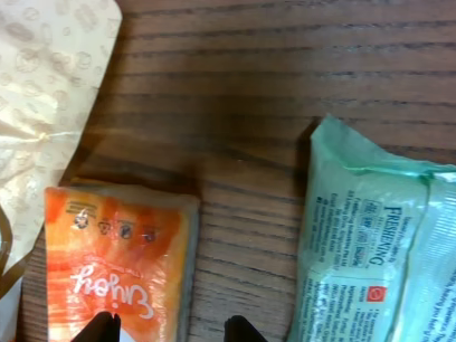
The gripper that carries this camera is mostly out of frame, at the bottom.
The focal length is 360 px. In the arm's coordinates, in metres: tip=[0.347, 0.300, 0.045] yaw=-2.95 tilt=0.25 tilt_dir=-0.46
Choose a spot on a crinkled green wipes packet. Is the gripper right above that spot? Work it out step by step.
Crinkled green wipes packet: pixel (415, 322)
Going straight down, the gripper lands at: (193, 278)
Offset right in the picture ≈ 0.068 m
Offset up in the picture ≈ -0.005 m
Picture right, in the arm's axes = (cos(yaw), sin(yaw)) = (cos(-2.95), sin(-2.95)) = (-0.982, -0.190)
Picture up, in the arm's axes = (-sin(yaw), cos(yaw)) = (0.190, -0.982)
Move = offset right × picture right + offset up × picture up = 0.068 × (-0.982, -0.190) + (-0.005) × (0.190, -0.982) = (-0.068, -0.008) m
Target = tip + move = (0.347, 0.300) + (-0.068, -0.008) = (0.279, 0.292) m
Distance to move = √((-0.068)² + (-0.008)²) = 0.068 m
Lined up (within 0.02 m)? 0.068 ≥ 0.02, so no
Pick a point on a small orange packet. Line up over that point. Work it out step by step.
Small orange packet: pixel (122, 228)
Going straight down, the gripper lands at: (193, 278)
Offset right in the picture ≈ -0.022 m
Offset up in the picture ≈ 0.018 m
Picture right, in the arm's axes = (cos(yaw), sin(yaw)) = (cos(-2.95), sin(-2.95)) = (-0.982, -0.190)
Picture up, in the arm's axes = (-sin(yaw), cos(yaw)) = (0.190, -0.982)
Move = offset right × picture right + offset up × picture up = -0.022 × (-0.982, -0.190) + 0.018 × (0.190, -0.982) = (0.025, -0.013) m
Target = tip + move = (0.347, 0.300) + (0.025, -0.013) = (0.372, 0.287) m
Distance to move = √(0.025² + (-0.013)²) = 0.028 m
Lined up already (within 0.02 m)? 0.028 ≥ 0.02, so no
